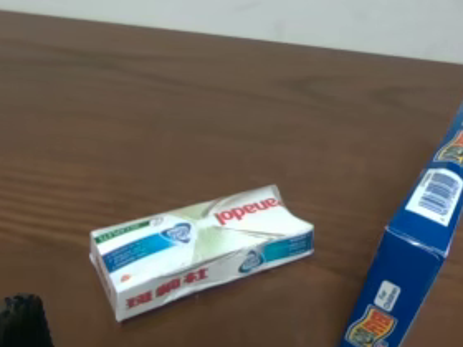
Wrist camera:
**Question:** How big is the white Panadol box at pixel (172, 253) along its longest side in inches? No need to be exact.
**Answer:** around 4 inches

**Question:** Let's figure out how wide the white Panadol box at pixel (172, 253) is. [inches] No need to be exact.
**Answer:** That'd be about 2 inches.

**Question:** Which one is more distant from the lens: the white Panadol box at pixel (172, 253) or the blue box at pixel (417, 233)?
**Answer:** Farther: the white Panadol box

